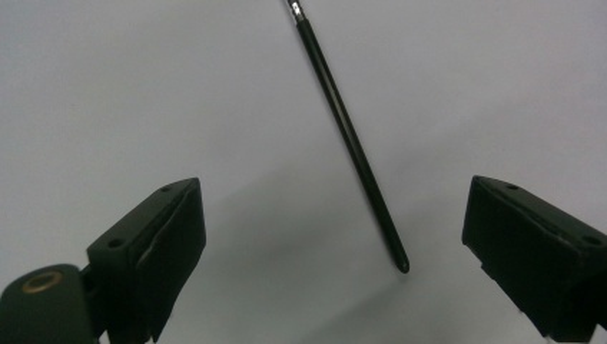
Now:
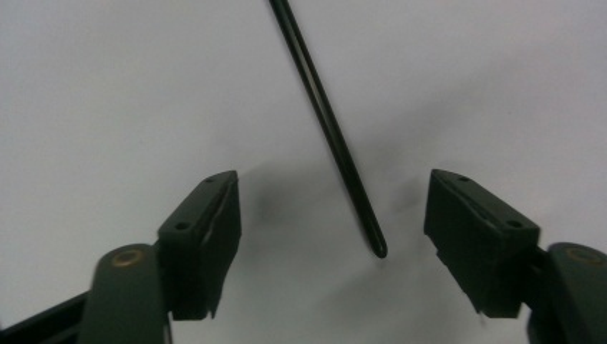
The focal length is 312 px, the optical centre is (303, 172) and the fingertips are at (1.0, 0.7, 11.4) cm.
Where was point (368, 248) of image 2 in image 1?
[390, 261]
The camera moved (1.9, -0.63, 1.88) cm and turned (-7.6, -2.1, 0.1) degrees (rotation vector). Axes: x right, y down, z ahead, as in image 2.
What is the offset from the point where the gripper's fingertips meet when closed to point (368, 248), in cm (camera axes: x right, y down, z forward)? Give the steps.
In image 1: (390, 261)
Lens distortion: small
Corrected for the turn = (390, 261) rotated by (7.6, 2.1, -0.1) degrees = (400, 218)
Parallax in x = 400 − 368 = 32 px
Pixels from centre = 400 − 303 = 97 px
Depth = (focal length × move right − pixels from centre × move ahead) / parallax = (312 × 1.9 − 97 × 1.88) / 32 = (592.8 − 182.36) / 32 = 410.44 / 32 = 12.8 cm
Right of the camera = (x − centre x) × depth / focal length = (368 − 303) × 12.8 / 312 = 2.7 cm
Down from the camera = (y − centre y) × depth / focal length = (248 − 172) × 12.8 / 312 = 3.1 cm
From the fingertips = (right, down, depth) − fingertips = (2.7, 3.1, 12.8) − (1.0, 0.7, 11.4) = (1.7, 2.4, 1.4) cm
Between the fingers? no
